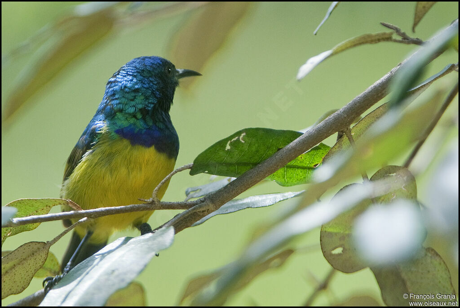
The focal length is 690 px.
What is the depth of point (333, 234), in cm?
16.1
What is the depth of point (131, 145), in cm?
22.6
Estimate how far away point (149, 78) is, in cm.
24.8
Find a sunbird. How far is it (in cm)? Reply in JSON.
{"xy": [122, 154], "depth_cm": 22.5}
